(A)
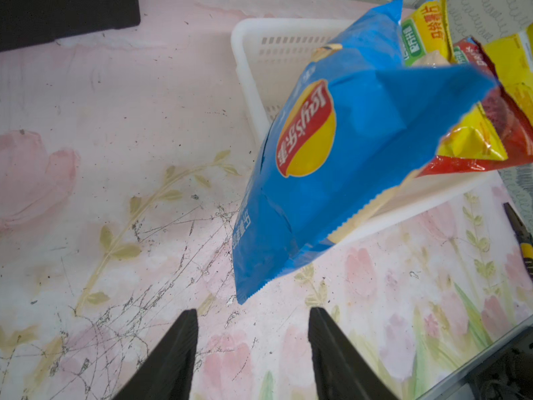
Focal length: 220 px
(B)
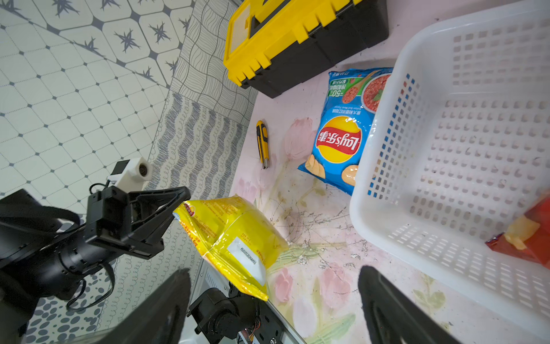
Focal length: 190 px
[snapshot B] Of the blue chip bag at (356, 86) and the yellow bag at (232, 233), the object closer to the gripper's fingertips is the yellow bag.
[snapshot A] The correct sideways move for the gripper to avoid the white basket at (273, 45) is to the left.
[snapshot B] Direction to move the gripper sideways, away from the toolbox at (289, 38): left.
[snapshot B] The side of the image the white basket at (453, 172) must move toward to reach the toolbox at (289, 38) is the left.
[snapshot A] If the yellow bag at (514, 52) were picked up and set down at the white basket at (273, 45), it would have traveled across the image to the left.
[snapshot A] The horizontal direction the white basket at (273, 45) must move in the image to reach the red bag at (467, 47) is right.
